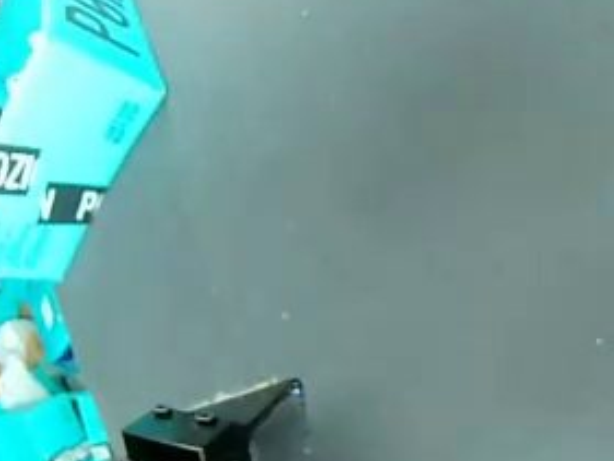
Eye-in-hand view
the point at (466,317) / the point at (112,424) distance (centimetres) ... 41.1
estimated 3D distance, the point at (99,156) to the point at (547,348) (centimetres) ... 44.7
the point at (547,348) z distance from camera (centimetres) ... 23.1
depth reading for the point at (99,156) (centimetres) ... 45.4
